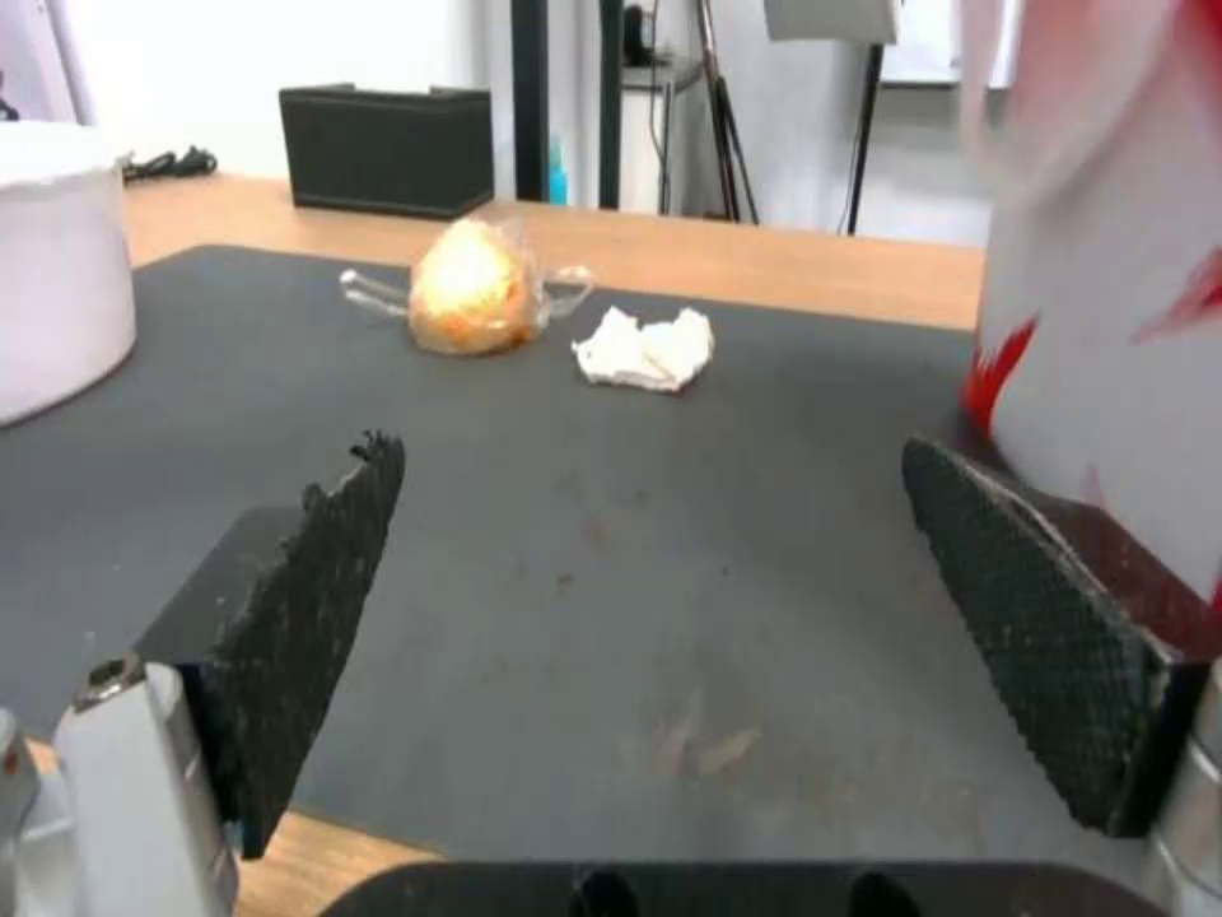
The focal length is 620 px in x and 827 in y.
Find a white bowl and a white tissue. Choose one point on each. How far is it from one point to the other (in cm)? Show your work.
White bowl: at (65, 265), depth ~ 32.4 cm
White tissue: at (660, 358), depth ~ 37.3 cm
Difference in the image plane ~ 31.8 cm
Depth difference = 37.3 - 32.4 = 4.9 cm
Distance = sqrt(difference in the image plane**2 + depth difference**2) = sqrt(31.8**2 + 4.9**2) = 32.2 cm
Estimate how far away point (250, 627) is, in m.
0.08
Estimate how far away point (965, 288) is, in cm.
55.7
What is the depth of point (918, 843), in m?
0.17
